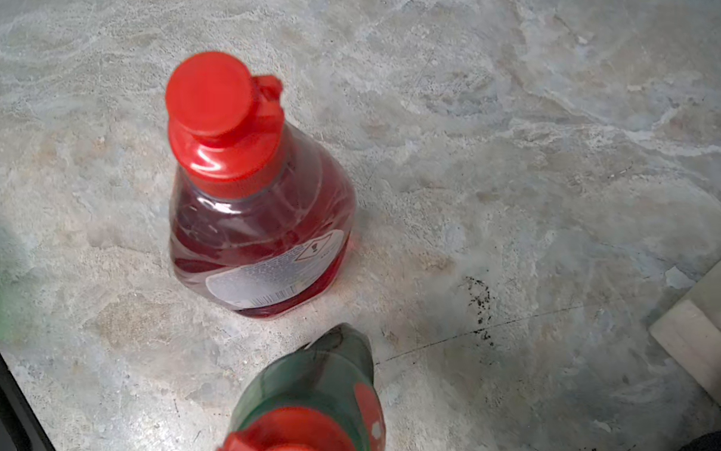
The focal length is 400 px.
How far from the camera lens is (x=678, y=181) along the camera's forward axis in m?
0.345

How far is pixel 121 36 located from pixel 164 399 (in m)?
0.299

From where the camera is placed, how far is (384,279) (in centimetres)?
29.9

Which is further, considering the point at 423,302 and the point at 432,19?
the point at 432,19

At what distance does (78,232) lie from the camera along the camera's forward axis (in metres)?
0.285

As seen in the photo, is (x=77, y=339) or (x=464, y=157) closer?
(x=77, y=339)

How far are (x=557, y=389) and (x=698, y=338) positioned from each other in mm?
90

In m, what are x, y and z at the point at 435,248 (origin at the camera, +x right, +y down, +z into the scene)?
(0.053, 0.017, 0.311)

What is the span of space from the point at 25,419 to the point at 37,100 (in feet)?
0.807

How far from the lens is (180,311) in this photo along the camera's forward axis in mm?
274

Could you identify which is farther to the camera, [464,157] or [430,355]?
[464,157]

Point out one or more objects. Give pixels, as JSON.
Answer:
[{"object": "dark-green bottle", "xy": [312, 393]}]

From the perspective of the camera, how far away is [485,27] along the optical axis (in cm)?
38.0

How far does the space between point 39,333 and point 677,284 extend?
1.506ft

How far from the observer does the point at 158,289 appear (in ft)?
0.913

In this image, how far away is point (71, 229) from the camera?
0.286 meters

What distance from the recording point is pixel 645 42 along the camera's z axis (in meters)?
0.386

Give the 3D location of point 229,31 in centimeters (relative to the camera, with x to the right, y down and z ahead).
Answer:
(-11.9, -16.0, 35.8)
